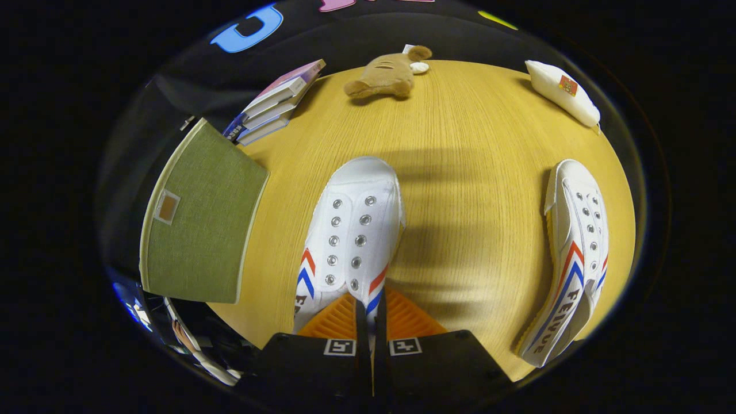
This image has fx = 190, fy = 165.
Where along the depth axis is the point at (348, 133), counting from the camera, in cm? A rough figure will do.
around 27 centimeters
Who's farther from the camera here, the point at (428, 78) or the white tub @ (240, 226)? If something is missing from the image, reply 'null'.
null
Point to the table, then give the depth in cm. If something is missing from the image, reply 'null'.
(472, 149), 19 centimeters
